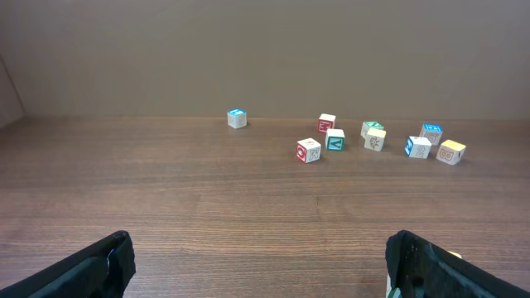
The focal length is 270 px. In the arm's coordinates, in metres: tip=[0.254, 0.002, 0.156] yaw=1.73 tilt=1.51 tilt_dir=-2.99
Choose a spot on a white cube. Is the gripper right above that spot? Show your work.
White cube: at (308, 146)
Where the gripper would land: below the image
Gap right in the image ≈ 0.074 m
Gap up in the image ≈ 0.328 m
Image right, in the arm's axes = (cos(yaw), sin(yaw)) = (cos(1.73), sin(1.73)) = (-0.159, 0.987)
Image up, in the arm's axes = (-sin(yaw), cos(yaw)) = (-0.987, -0.159)
Move = gap right · image right + gap up · image up = 0.074 · (-0.159, 0.987) + 0.328 · (-0.987, -0.159) = (-0.336, 0.021) m
Target = tip + move = (0.254, 0.002) + (-0.336, 0.021) = (-0.082, 0.023) m
Distance to move = √((-0.336)² + 0.021²) = 0.337 m
Lined up (within 0.02 m)? 0.337 ≥ 0.02, so no
